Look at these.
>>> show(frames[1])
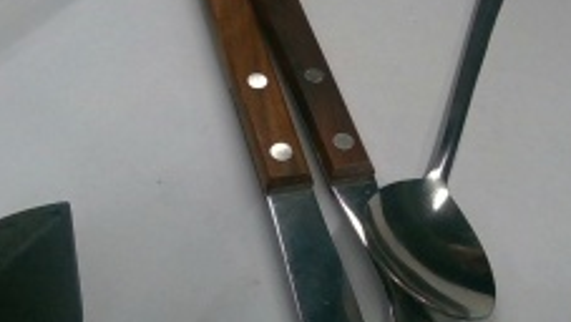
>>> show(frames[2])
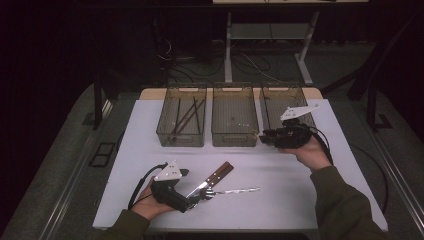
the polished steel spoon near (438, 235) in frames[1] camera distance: 129 millimeters
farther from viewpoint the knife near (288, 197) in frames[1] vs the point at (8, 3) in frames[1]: The point at (8, 3) in frames[1]
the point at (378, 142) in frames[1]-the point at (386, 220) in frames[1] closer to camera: The point at (386, 220) in frames[1]
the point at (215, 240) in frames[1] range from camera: 140 millimeters
